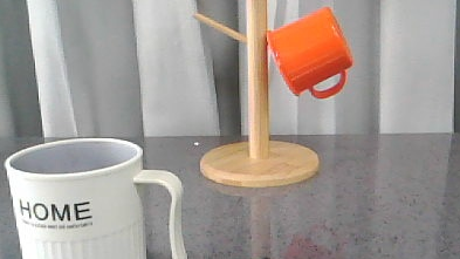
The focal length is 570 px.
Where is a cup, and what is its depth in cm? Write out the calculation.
Position in the image: (91, 226)
Edges: (18, 240), (182, 209)
Span in the image = √((182 - 18)² + (240 - 209)²) = 167 px
Actual span ≈ 10.0 cm
Distance from the camera = focal length · actual span / span in the image = 570 · 10.0 / 167 = 34.1 cm
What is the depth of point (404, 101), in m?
0.743
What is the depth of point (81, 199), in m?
0.334
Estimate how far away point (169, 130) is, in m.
0.782
